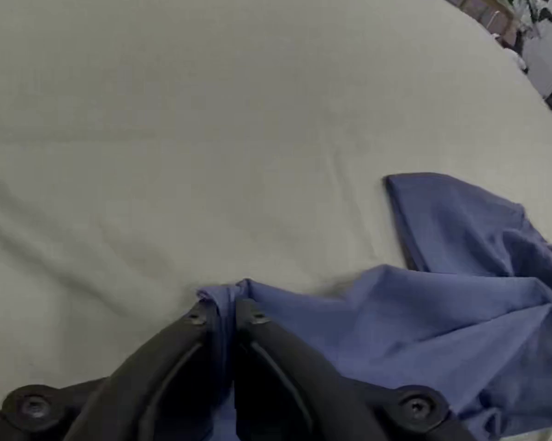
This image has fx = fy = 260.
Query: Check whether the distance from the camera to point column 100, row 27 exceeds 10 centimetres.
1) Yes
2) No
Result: 1
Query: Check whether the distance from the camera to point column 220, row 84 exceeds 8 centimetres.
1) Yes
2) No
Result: 1
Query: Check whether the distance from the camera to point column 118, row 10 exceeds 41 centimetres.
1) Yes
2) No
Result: 2
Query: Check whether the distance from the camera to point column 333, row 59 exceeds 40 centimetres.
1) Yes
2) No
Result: 2
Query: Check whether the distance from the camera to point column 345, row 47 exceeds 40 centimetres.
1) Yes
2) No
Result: 2
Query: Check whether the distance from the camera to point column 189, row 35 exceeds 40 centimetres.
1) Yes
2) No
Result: 2
